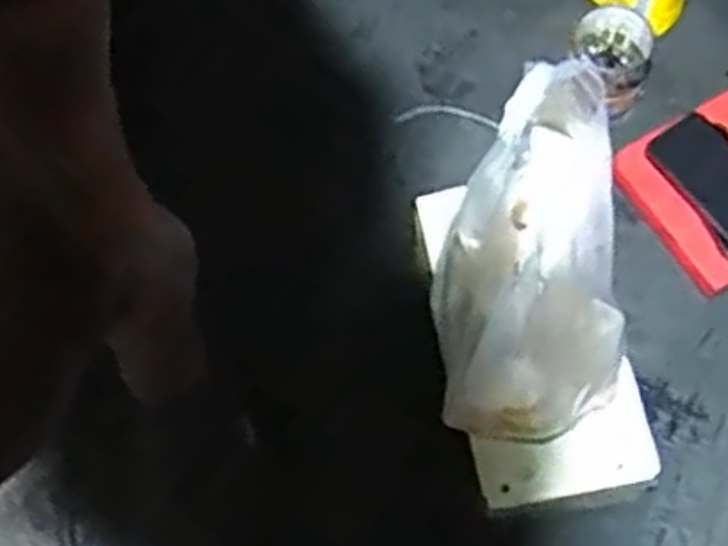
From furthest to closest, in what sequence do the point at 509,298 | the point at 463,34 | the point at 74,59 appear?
the point at 463,34 > the point at 509,298 > the point at 74,59

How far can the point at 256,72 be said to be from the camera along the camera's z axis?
3.924ft

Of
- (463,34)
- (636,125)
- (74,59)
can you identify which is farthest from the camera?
(463,34)

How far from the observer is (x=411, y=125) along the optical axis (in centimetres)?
114.9

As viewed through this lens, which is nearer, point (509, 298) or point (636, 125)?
point (509, 298)

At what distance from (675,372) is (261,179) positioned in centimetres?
49.9

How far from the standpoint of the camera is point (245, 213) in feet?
4.088

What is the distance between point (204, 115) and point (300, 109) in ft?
0.384

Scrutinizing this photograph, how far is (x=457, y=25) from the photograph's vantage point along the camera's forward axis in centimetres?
123.1

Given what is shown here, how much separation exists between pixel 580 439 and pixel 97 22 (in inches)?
20.43

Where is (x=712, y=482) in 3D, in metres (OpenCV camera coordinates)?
(0.318, 0.191, 0.954)

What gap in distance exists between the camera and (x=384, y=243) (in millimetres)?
1148

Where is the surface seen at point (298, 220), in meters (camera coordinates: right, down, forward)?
(-0.070, -0.057, 1.219)

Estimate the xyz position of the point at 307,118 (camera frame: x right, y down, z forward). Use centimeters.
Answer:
(-5.7, -16.1, 117.2)

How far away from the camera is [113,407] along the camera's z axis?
0.978m

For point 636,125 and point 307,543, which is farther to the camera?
point 636,125

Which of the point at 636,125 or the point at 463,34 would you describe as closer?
the point at 636,125

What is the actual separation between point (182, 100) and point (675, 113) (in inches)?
20.94

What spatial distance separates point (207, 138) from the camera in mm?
1220

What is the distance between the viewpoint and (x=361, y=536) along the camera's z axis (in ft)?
3.116

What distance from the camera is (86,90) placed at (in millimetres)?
547

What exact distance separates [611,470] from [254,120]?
22.21 inches

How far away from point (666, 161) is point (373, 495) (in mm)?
433
